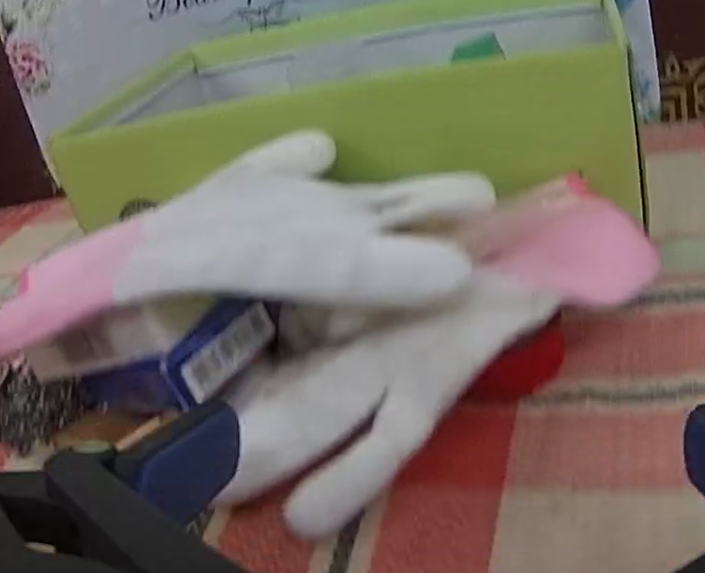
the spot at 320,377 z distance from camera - 19 cm.
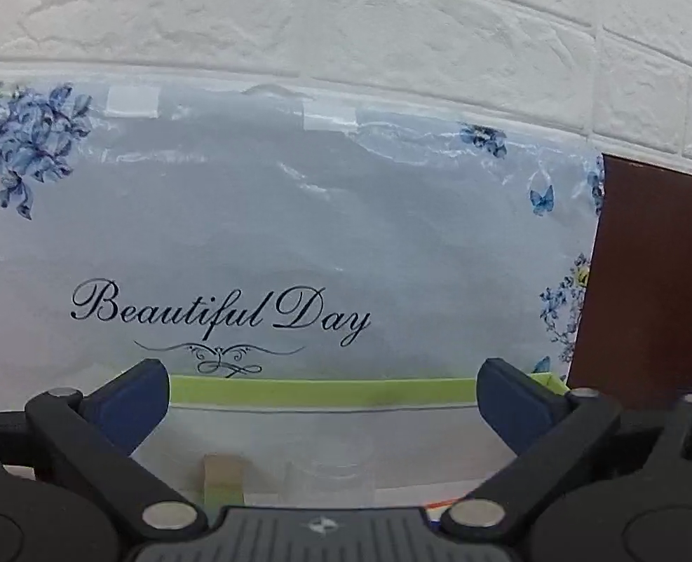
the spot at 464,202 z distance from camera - 29 cm.
